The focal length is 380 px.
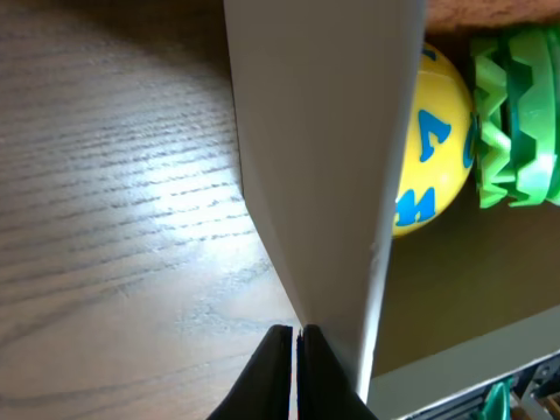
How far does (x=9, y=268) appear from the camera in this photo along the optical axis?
5.66 inches

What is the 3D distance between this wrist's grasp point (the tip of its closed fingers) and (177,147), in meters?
0.082

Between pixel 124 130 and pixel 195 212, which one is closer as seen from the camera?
pixel 124 130

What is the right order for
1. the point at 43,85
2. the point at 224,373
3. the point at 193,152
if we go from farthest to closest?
1. the point at 224,373
2. the point at 193,152
3. the point at 43,85

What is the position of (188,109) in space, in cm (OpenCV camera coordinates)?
(-3.2, -3.5, 13.3)

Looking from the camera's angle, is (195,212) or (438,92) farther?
(195,212)

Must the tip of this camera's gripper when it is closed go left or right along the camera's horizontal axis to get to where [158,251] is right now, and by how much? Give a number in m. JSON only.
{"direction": "left", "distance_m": 0.053}

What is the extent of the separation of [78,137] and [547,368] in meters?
0.425

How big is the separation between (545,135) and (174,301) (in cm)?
16.4

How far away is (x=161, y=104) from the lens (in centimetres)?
13.0

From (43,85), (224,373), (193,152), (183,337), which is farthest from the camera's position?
(224,373)

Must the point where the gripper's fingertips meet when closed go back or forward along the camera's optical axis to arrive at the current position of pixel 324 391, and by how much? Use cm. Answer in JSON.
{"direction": "back", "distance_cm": 3.4}

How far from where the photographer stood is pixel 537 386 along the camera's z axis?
363 millimetres

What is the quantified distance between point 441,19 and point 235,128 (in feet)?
0.274

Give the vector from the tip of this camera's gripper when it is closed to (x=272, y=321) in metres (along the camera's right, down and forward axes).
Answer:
(-0.006, 0.029, 0.118)

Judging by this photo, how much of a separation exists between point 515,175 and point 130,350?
0.609 feet

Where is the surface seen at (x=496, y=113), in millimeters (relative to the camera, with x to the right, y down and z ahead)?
(72, -32, 124)

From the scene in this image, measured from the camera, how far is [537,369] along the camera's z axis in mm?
344

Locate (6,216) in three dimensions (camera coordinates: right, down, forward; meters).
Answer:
(-0.095, 0.002, 0.133)

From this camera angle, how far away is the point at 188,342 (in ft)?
0.654

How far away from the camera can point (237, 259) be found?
0.589ft

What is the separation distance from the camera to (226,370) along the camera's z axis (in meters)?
0.224

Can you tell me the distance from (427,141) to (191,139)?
0.082 meters

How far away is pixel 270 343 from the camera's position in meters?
0.080

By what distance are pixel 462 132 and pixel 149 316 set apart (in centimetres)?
15.5

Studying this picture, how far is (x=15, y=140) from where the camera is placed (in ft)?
0.396
